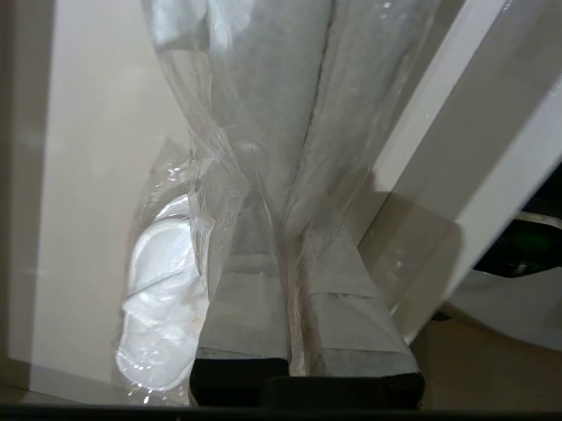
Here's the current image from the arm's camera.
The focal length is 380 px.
### What's the distance to the point at (130, 17) from the camera position in cm? Tell me briefly.
Roughly 29.6 cm from the viewpoint.

### Find the depth of the point at (173, 138). Measure in cm. Tell me briefly.
Approximately 34.3 cm.

### Estimate depth: the point at (132, 63). Measure in cm. Tell me briefly.
The point at (132, 63) sits about 31.2 cm away.

### Can you tell how far the point at (24, 388) is from the camera in cm? Tell me briefly.
Looks like 50.2 cm.

